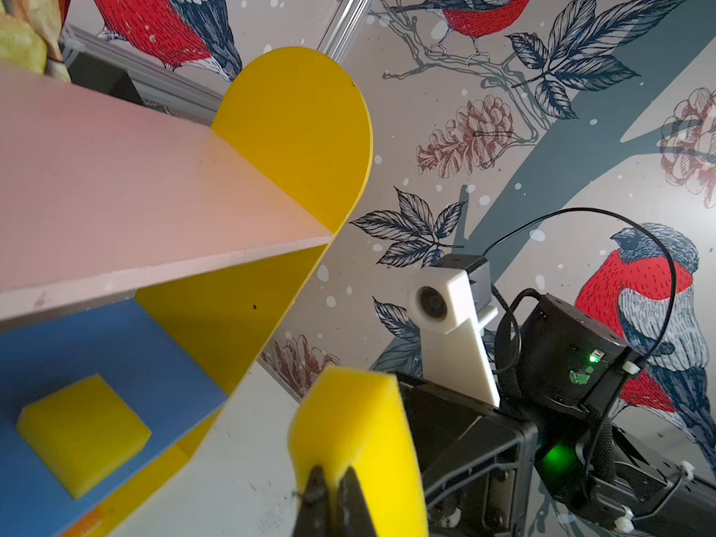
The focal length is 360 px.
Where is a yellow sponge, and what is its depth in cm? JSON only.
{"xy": [82, 430], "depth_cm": 32.3}
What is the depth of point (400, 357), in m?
0.750
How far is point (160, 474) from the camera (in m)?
0.496
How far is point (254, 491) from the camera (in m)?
0.571
